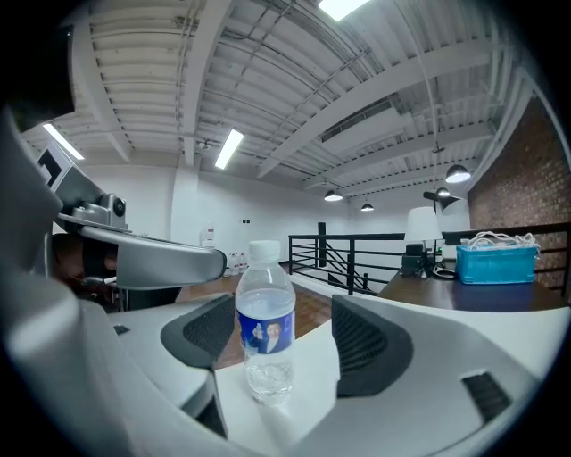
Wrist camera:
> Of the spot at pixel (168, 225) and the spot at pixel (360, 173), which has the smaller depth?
the spot at pixel (168, 225)
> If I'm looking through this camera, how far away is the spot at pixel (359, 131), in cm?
167 cm
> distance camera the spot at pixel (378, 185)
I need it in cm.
373 cm
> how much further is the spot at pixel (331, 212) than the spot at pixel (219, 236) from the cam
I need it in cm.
195 cm
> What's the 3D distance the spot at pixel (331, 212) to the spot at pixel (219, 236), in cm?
390 cm
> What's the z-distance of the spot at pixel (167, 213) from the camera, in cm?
243 cm
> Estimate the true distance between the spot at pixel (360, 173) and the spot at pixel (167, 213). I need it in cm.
517 cm
